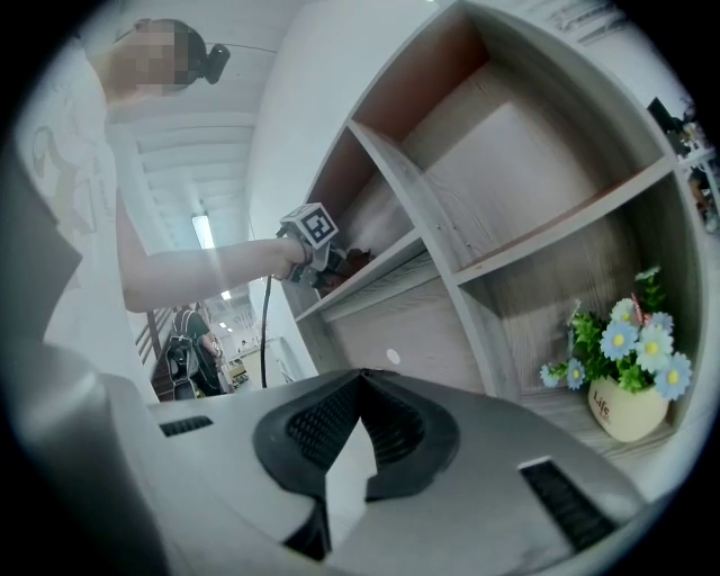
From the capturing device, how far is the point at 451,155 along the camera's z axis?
0.740 feet

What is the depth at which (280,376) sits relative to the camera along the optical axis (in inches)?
55.37

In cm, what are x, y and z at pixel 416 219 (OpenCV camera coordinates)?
(6.5, -7.4, 18.0)

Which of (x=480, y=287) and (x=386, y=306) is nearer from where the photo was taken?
(x=480, y=287)

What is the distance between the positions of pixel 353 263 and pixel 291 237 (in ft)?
0.537

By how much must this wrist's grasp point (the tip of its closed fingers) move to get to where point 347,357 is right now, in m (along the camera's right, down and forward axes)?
(-0.046, 0.256, 0.578)

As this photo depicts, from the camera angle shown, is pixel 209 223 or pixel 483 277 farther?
pixel 209 223

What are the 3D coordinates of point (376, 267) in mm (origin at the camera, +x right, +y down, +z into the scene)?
(25, -26, 248)

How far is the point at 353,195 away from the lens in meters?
0.399

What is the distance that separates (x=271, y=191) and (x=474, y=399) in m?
1.234

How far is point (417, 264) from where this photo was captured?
0.324 metres

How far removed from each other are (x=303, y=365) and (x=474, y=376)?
4.832ft

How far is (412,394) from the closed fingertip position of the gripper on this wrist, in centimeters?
4.7

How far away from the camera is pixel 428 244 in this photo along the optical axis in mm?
178

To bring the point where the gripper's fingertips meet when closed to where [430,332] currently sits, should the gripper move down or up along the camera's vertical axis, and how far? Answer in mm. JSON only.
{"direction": "down", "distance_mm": 55}

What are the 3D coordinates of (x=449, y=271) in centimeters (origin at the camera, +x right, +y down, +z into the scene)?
(9.5, -1.4, 16.7)

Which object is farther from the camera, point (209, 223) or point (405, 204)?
point (209, 223)

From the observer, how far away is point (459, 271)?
0.533 feet

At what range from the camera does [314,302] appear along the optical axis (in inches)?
28.74

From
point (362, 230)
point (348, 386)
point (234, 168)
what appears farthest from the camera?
point (234, 168)

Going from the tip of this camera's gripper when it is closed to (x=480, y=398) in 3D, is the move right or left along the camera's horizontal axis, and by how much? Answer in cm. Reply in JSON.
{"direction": "right", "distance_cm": 6.3}

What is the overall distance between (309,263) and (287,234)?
0.244 feet

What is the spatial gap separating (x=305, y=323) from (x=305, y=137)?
742 millimetres

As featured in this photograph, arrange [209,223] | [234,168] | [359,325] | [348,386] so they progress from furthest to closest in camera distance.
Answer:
1. [209,223]
2. [234,168]
3. [359,325]
4. [348,386]

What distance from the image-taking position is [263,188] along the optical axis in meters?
1.047

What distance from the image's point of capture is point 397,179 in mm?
184

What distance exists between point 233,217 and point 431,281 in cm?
284.6
